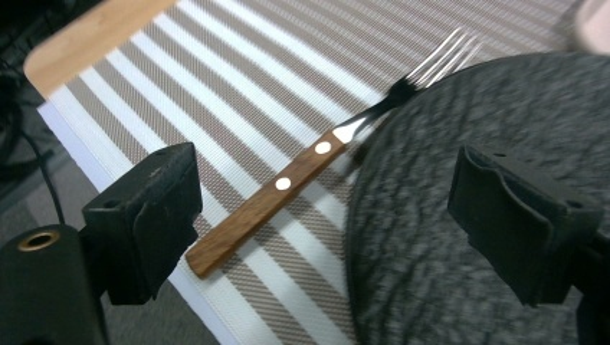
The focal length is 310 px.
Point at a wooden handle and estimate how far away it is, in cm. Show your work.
Position in the image: (215, 247)
Edge pixels: (193, 268), (335, 138)
Span in the image = √((335 − 193)² + (268 − 138)²) = 193 px
Real span ≈ 9.9 cm
Depth = focal length × real span / span in the image = 310 × 9.9 / 193 = 15.9 cm
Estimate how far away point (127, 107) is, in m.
0.210
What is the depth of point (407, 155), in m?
0.154
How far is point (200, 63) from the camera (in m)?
0.218
